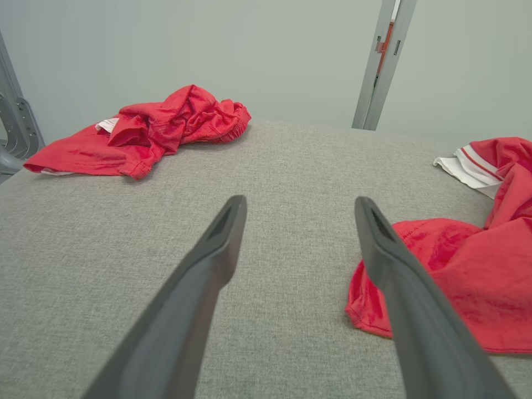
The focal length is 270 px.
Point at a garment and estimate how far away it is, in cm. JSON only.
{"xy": [118, 157], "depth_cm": 28.9}
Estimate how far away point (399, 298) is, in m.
0.070
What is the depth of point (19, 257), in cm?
20.1
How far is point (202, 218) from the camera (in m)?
0.251
